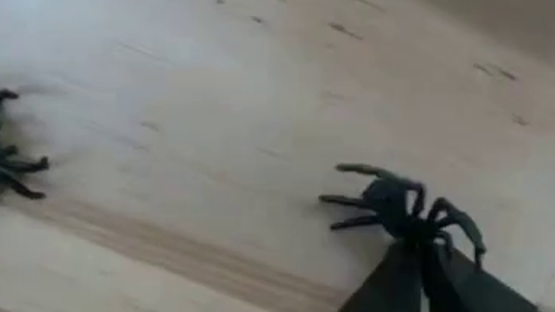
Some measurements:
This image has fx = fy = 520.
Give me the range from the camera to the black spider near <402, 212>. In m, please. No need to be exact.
Depth: 0.10 meters.
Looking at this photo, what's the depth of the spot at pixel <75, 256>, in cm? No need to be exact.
I'd estimate 12 centimeters.
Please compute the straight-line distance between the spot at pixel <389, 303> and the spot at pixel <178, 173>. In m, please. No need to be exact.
Roughly 0.05 meters.
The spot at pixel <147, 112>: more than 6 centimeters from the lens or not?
yes
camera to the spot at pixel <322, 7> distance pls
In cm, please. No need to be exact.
10 centimeters, roughly.
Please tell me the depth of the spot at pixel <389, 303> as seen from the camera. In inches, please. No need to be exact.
It's roughly 3 inches from the lens.
